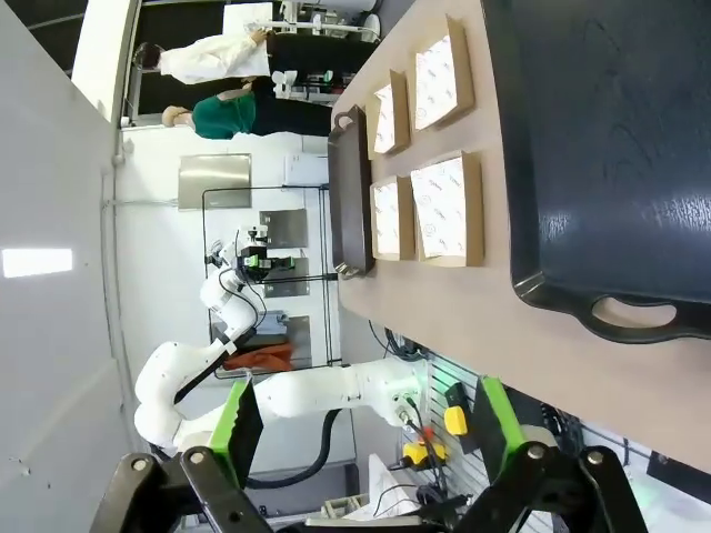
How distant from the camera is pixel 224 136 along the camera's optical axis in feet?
8.84

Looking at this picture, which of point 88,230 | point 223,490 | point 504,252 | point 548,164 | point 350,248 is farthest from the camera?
point 88,230

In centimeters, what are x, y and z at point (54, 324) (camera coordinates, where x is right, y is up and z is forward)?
(-215.3, -34.5, 225.0)

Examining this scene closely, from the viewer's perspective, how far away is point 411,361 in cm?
98.5

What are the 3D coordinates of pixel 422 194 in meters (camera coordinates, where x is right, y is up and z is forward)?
(0.089, 0.117, 0.573)

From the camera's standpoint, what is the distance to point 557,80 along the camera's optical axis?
322 millimetres

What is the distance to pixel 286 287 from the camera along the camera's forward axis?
13.474 feet

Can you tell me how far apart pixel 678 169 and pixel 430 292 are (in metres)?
0.43

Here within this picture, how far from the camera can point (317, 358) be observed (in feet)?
13.84

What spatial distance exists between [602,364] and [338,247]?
2.852 feet

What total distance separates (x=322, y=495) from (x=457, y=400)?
3.98 m

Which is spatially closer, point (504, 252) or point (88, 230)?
point (504, 252)

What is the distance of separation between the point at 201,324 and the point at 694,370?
4.17 m

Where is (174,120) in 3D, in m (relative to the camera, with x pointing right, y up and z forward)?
(-1.390, 1.161, 2.644)

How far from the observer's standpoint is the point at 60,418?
6.873 ft

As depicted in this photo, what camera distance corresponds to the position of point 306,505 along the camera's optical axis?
399.7 centimetres

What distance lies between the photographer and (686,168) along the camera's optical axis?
0.697 feet

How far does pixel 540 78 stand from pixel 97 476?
3563 millimetres

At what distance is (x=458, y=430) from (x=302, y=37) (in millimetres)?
2295

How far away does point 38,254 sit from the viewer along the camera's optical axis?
2.07 m

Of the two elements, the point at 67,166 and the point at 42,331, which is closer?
the point at 42,331

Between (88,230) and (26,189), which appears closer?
(26,189)

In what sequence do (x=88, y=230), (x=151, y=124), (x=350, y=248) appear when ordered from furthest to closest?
(x=151, y=124) > (x=88, y=230) > (x=350, y=248)
